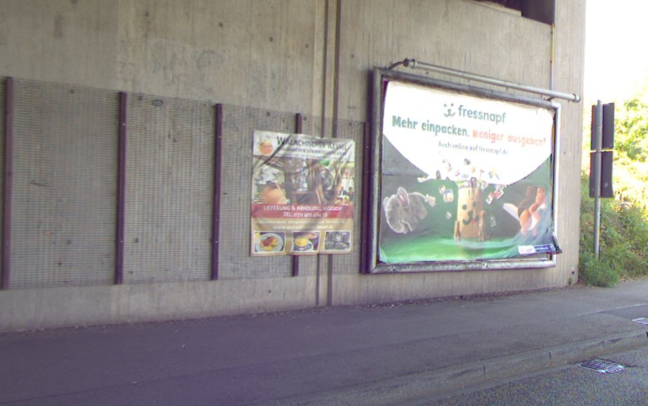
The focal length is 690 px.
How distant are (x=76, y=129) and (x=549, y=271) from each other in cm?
766

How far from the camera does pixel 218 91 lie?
331 inches

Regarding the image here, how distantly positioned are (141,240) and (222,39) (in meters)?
2.43

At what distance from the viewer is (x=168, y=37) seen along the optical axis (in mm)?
8149

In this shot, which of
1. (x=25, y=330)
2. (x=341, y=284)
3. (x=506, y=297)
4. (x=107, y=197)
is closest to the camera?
(x=25, y=330)

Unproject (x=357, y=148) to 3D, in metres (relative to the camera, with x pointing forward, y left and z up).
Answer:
(9.45, -0.49, 0.72)

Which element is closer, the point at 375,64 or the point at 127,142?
the point at 127,142

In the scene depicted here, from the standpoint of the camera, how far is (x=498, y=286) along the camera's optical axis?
35.5 feet

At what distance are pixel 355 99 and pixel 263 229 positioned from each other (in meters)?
2.14

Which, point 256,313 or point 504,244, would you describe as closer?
point 256,313

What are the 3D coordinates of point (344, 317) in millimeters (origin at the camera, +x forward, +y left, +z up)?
(8262, -266, -1313)

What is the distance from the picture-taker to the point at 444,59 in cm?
1021

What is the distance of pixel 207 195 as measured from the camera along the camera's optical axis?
836 cm

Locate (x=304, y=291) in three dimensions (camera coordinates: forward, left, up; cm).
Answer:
(902, 22, -109)

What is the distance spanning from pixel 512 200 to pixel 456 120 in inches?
65.1

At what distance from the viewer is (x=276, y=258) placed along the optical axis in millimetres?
8850

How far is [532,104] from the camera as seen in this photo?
11.0 meters

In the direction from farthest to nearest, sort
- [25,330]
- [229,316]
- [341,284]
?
[341,284] > [229,316] > [25,330]

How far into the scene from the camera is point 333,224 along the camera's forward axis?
924 centimetres

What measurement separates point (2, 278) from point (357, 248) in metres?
4.12

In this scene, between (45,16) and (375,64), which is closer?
(45,16)

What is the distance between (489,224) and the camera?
34.5ft

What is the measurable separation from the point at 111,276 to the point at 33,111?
5.89 ft
